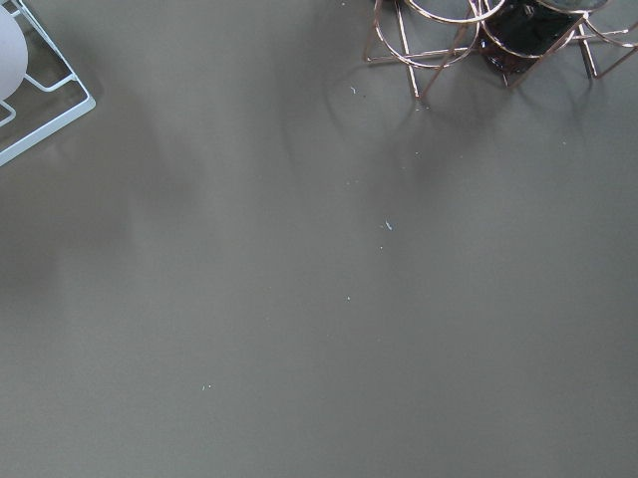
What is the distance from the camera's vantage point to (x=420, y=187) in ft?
1.340

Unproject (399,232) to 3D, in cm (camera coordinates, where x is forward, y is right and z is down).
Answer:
(40.1, 6.9, -0.8)

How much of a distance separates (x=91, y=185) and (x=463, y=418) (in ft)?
1.191

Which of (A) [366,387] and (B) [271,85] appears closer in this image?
(A) [366,387]

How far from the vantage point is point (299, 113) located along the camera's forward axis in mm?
411

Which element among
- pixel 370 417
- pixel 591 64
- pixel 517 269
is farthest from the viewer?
pixel 591 64

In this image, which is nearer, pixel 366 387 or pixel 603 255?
pixel 366 387

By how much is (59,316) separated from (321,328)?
0.209 meters

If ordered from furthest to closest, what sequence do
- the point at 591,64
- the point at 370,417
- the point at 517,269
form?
the point at 591,64 > the point at 517,269 > the point at 370,417

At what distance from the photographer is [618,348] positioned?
399 millimetres

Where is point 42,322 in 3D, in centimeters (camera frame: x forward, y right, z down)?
(36.7, -22.0, 6.4)

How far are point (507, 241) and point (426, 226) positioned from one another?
0.242 ft

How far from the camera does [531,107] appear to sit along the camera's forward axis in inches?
16.91

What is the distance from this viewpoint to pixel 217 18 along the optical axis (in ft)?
1.373

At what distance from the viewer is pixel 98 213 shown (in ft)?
1.257

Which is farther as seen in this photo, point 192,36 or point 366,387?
point 192,36

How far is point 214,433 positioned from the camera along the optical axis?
1.193 feet

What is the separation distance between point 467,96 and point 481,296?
7.21 inches

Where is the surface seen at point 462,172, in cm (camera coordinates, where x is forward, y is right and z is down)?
(41.4, 12.7, -6.2)

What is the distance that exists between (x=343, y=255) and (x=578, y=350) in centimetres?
21.8

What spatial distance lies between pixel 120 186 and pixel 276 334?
0.180 m

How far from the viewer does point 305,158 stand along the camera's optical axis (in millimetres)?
404

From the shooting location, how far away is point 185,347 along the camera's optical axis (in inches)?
14.65
